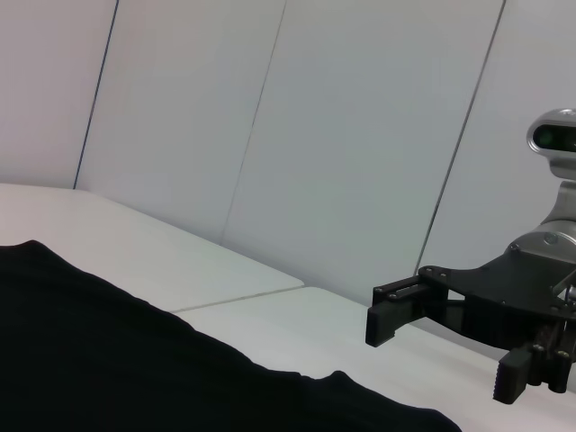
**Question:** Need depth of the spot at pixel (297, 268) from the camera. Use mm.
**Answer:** The spot at pixel (297, 268) sits about 1039mm away.

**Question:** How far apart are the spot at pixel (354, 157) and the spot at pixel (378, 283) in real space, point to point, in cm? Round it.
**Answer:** I get 23cm.

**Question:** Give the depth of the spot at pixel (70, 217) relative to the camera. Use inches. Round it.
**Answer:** I'd say 37in.

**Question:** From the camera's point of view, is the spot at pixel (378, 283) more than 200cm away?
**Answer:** no

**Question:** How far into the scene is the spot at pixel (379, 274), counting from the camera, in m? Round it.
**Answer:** About 0.97m.

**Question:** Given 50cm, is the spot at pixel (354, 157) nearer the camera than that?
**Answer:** no

